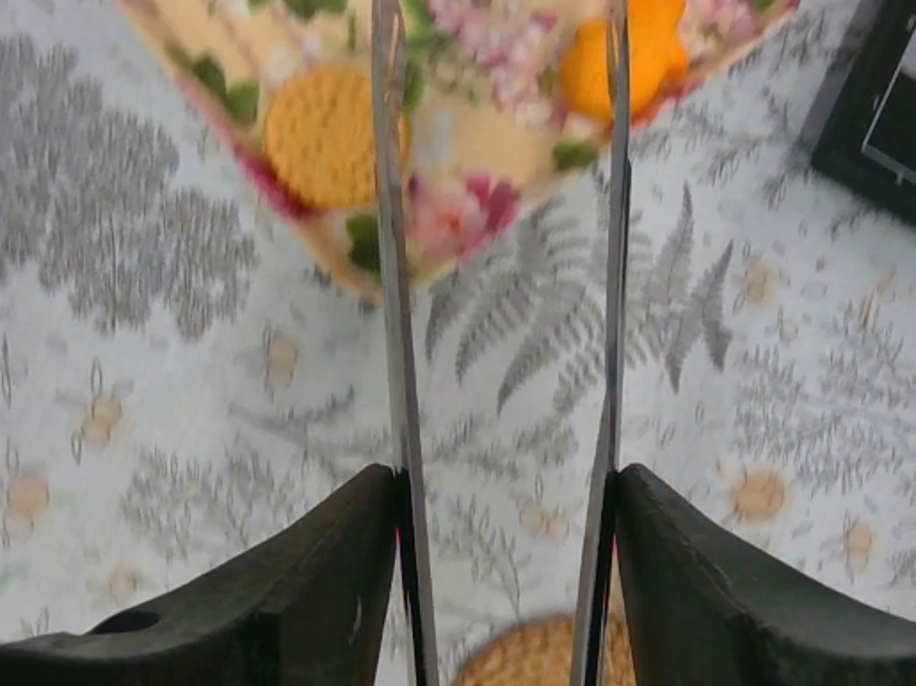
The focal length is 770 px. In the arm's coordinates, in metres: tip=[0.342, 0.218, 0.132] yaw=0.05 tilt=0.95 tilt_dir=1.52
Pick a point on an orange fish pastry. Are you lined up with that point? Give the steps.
Orange fish pastry: at (655, 9)
Going straight down, the gripper lands at: (460, 462)
Error right in the image ≈ 0.069 m
Error up in the image ≈ 0.163 m
Image right, in the arm's axes = (cos(yaw), sin(yaw)) = (cos(0.05), sin(0.05)) = (0.999, 0.050)
Image up, in the arm's axes = (-sin(yaw), cos(yaw)) = (-0.050, 0.999)
Move = error right × image right + error up × image up = 0.069 × (0.999, 0.050) + 0.163 × (-0.050, 0.999) = (0.061, 0.166) m
Goal = tip + move = (0.342, 0.218) + (0.061, 0.166) = (0.403, 0.384) m
Distance to move = √(0.061² + 0.166²) = 0.177 m
Lined up (within 0.02 m)? 0.177 ≥ 0.02, so no
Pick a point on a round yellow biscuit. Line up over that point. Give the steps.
Round yellow biscuit: at (321, 121)
Going straight down, the gripper lands at: (460, 462)
Error right in the image ≈ -0.048 m
Error up in the image ≈ 0.115 m
Image right, in the arm's axes = (cos(yaw), sin(yaw)) = (cos(0.05), sin(0.05)) = (0.999, 0.050)
Image up, in the arm's axes = (-sin(yaw), cos(yaw)) = (-0.050, 0.999)
Move = error right × image right + error up × image up = -0.048 × (0.999, 0.050) + 0.115 × (-0.050, 0.999) = (-0.054, 0.112) m
Goal = tip + move = (0.342, 0.218) + (-0.054, 0.112) = (0.288, 0.330) m
Distance to move = √((-0.054)² + 0.112²) = 0.124 m
Lined up to begin with (within 0.02 m)? 0.124 ≥ 0.02, so no
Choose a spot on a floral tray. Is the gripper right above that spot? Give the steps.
Floral tray: at (248, 15)
Going straight down, the gripper lands at: (460, 462)
Error right in the image ≈ -0.074 m
Error up in the image ≈ 0.156 m
Image right, in the arm's axes = (cos(yaw), sin(yaw)) = (cos(0.05), sin(0.05)) = (0.999, 0.050)
Image up, in the arm's axes = (-sin(yaw), cos(yaw)) = (-0.050, 0.999)
Move = error right × image right + error up × image up = -0.074 × (0.999, 0.050) + 0.156 × (-0.050, 0.999) = (-0.082, 0.152) m
Goal = tip + move = (0.342, 0.218) + (-0.082, 0.152) = (0.260, 0.370) m
Distance to move = √((-0.082)² + 0.152²) = 0.173 m
Lined up (within 0.02 m)? 0.173 ≥ 0.02, so no
